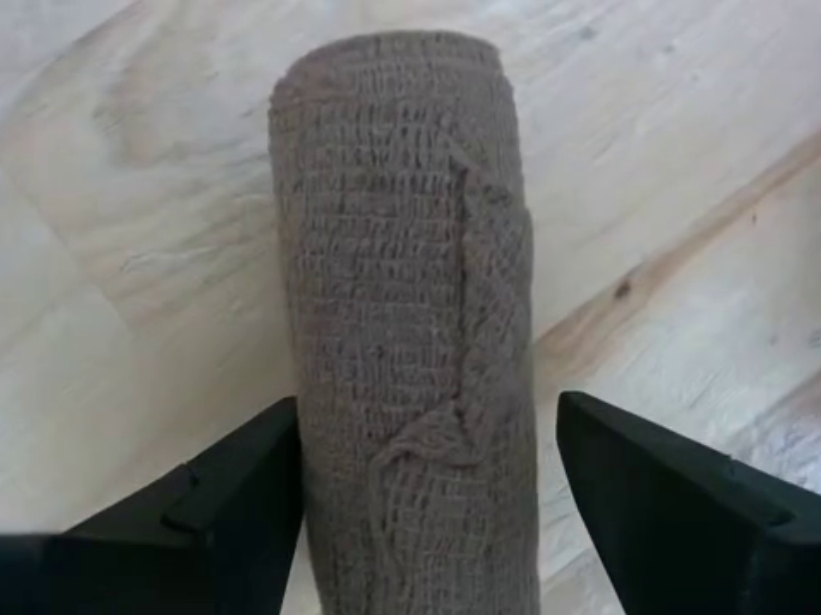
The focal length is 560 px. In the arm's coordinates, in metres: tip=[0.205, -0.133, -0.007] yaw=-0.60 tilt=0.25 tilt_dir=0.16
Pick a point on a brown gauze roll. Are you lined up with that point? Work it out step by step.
Brown gauze roll: pixel (405, 292)
Spot straight below the gripper: (434, 409)
Offset right in the picture ≈ -0.012 m
Offset up in the picture ≈ 0.026 m
Picture right, in the arm's axes = (cos(yaw), sin(yaw)) = (cos(-0.60), sin(-0.60)) = (0.825, -0.565)
Picture up, in the arm's axes = (-sin(yaw), cos(yaw)) = (0.565, 0.825)
Move = offset right × picture right + offset up × picture up = -0.012 × (0.825, -0.565) + 0.026 × (0.565, 0.825) = (0.005, 0.028) m
Goal = tip + move = (0.205, -0.133) + (0.005, 0.028) = (0.210, -0.105) m
Distance to move = √(0.005² + 0.028²) = 0.028 m
Lined up (within 0.02 m)? 0.028 ≥ 0.02, so no
